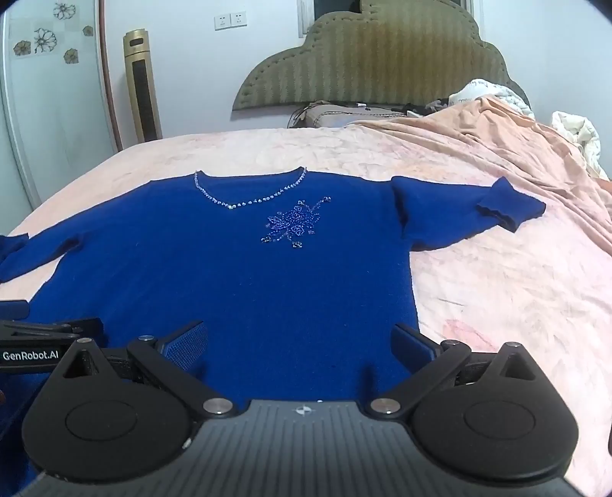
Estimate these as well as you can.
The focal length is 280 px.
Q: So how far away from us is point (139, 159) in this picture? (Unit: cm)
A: Estimated at 62.3 cm.
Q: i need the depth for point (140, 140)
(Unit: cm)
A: Close to 116.9 cm.
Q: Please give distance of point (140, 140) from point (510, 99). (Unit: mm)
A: Looks like 1589 mm.
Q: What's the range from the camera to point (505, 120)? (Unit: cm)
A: It's roughly 58.9 cm from the lens.
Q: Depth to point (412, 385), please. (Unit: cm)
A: About 6.5 cm from the camera.
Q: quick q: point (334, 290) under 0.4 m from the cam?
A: Yep
